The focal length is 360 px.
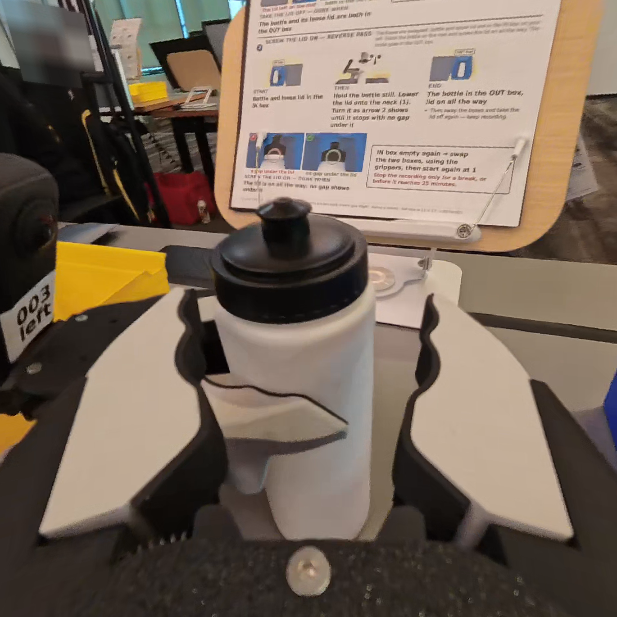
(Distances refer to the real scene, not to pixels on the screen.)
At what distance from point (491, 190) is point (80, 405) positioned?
34.7 centimetres

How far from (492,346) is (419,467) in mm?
46

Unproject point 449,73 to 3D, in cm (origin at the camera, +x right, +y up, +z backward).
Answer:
(12.7, 21.0, -32.9)

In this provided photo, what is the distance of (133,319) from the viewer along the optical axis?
0.639 ft

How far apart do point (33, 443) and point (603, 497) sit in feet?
0.342

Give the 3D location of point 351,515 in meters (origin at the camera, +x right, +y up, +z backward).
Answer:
(0.027, -0.128, -0.219)

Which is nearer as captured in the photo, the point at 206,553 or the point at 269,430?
the point at 206,553

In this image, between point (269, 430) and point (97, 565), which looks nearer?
point (97, 565)

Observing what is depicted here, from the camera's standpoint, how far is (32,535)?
0.182 ft

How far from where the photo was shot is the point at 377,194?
35.3 cm

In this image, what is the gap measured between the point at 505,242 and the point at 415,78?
0.559ft

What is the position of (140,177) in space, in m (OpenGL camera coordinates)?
(-0.636, 0.496, -1.406)

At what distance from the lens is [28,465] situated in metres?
0.066

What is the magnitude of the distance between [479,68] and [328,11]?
6.12 inches

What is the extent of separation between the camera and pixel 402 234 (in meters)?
0.333

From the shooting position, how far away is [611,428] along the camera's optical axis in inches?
11.30

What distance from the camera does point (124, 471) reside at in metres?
0.065

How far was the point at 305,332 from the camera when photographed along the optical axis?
0.441 ft

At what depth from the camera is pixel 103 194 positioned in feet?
4.154

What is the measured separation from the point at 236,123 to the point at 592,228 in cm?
235.9
